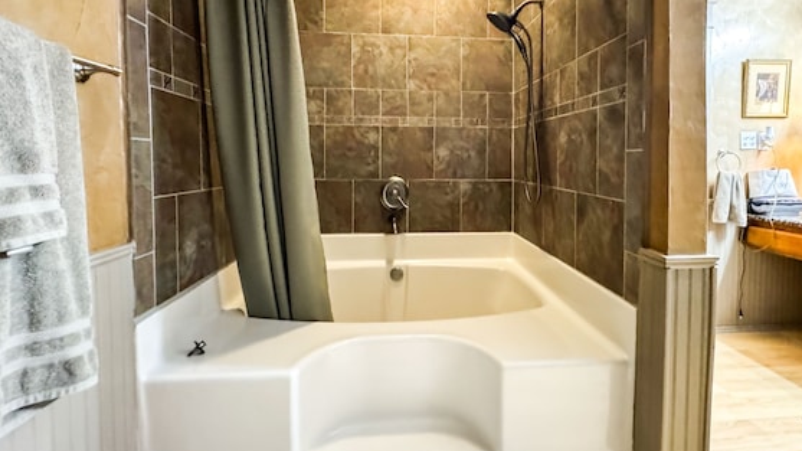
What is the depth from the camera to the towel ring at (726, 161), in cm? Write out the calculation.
Edges: (715, 161), (741, 161)
Real size across the line of sight ≈ 17.6 cm
Size in pixels = 741 - 715 = 26 px
Focal length ≈ 400 px
Depth = focal length * real size / size in pixels = 400 * 17.6 / 26 = 270.8 cm
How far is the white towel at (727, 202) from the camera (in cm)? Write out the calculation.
Edges: (732, 171), (728, 223)
Real size across the line of sight ≈ 33.1 cm
Size in pixels = sqrt((732 - 728)^2 + (223 - 171)^2) = 52 px
Depth = focal length * real size / size in pixels = 400 * 33.1 / 52 = 254.6 cm
